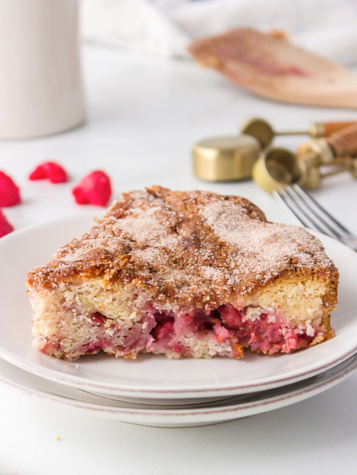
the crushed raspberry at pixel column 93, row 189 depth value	44.2 cm
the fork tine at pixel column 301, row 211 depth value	38.8 cm
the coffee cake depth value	28.9 cm
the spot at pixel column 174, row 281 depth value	28.8 cm
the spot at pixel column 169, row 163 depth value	51.4 cm
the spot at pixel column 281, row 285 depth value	28.8 cm
